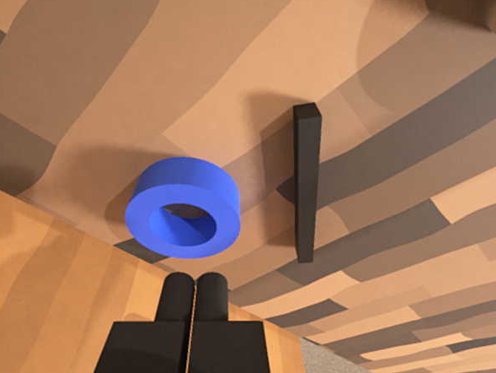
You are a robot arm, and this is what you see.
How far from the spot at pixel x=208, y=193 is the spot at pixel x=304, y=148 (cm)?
4.3 cm

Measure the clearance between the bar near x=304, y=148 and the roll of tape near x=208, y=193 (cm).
2.8 cm

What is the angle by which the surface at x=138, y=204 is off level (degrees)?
0 deg

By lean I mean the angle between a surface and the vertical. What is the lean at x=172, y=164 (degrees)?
0 deg

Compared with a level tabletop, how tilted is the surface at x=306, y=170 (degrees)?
0 deg

